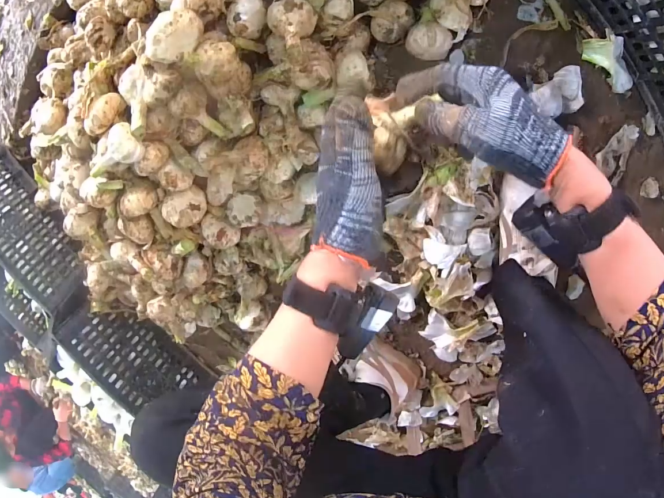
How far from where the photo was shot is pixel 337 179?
260mm

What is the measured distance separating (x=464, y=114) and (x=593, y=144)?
0.30m

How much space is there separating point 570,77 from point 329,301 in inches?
15.09

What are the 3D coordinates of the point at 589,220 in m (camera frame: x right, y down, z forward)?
(0.184, -0.015, 0.203)

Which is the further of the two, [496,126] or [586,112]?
[586,112]

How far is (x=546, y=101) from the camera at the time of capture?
33.6 cm

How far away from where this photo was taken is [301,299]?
0.27 m

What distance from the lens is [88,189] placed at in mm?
394

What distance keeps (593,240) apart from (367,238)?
0.17 m

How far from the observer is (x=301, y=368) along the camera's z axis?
10.29 inches

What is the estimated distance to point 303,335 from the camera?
0.26 m

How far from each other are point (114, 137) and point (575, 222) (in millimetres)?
444

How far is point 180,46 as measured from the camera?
0.28 meters

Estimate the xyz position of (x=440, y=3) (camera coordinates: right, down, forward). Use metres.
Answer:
(0.117, -0.257, 0.297)

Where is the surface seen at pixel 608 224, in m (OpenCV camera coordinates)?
(0.196, -0.012, 0.194)

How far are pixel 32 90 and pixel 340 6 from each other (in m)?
0.70

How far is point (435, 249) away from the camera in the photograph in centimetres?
44.3

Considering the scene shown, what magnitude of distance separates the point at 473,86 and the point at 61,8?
28.45 inches

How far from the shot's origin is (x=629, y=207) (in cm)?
18.7
